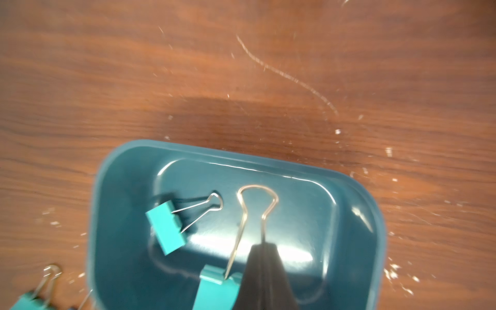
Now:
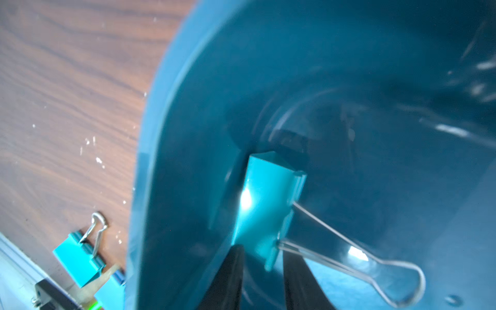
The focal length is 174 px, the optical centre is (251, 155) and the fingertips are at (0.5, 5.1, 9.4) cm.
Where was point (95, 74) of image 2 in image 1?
[55, 169]
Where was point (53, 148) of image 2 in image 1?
[10, 227]
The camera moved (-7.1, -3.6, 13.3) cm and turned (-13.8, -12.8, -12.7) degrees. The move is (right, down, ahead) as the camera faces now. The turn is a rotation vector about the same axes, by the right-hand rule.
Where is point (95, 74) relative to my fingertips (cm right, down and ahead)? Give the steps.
Match in image 1: (55, 169)
Lens distortion: small
Without the rotation = (55, 169) rotated by (13.8, 12.8, 12.7) degrees = (127, 95)
Parallax in x = 127 - 95 = 32 px
Pixels from centre = 127 - 251 = -124 px
Depth = (focal length * move right - pixels from centre * move ahead) / parallax = (174 * (-7.1) - (-124) * 13.3) / 32 = (-1235.4 - (-1649.2)) / 32 = 413.8 / 32 = 12.9 cm
Right of the camera: about -11.6 cm
Down from the camera: about -5.6 cm
From the fingertips = (right, down, depth) - fingertips = (-11.6, -5.6, 12.9) - (0.5, 5.1, 9.4) = (-12.1, -10.7, 3.5) cm
If I closed now, would that point be between the fingertips? no
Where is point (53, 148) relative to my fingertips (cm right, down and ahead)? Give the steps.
Match in image 1: (10, 227)
Lens distortion: small
Without the rotation = (10, 227) rotated by (13.8, 12.8, 12.7) degrees = (99, 135)
Parallax in x = 99 - 53 = 46 px
Pixels from centre = 99 - 251 = -152 px
Depth = (focal length * move right - pixels from centre * move ahead) / parallax = (174 * (-7.1) - (-152) * 13.3) / 46 = (-1235.4 - (-2021.6)) / 46 = 786.2 / 46 = 17.1 cm
Right of the camera: about -19.6 cm
Down from the camera: about -0.7 cm
From the fingertips = (right, down, depth) - fingertips = (-19.6, -0.7, 17.1) - (0.5, 5.1, 9.4) = (-20.1, -5.8, 7.7) cm
If I closed now, would that point be between the fingertips? no
